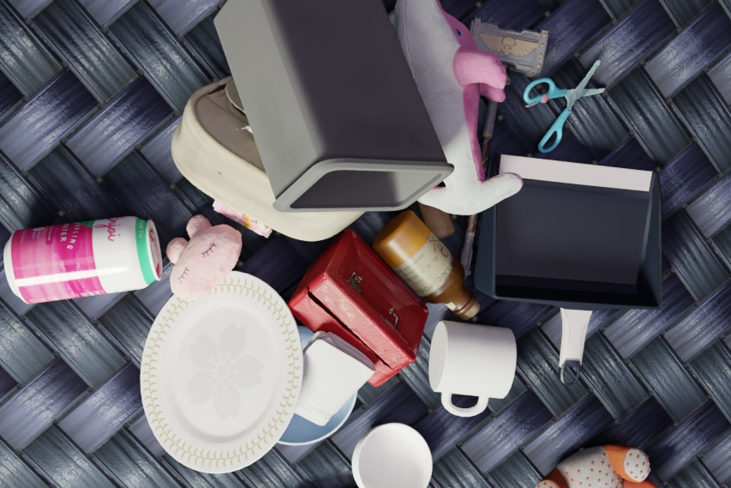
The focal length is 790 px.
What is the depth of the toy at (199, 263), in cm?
95.1
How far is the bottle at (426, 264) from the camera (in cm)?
99.0
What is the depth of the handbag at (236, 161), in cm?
89.4
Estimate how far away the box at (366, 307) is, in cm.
95.3
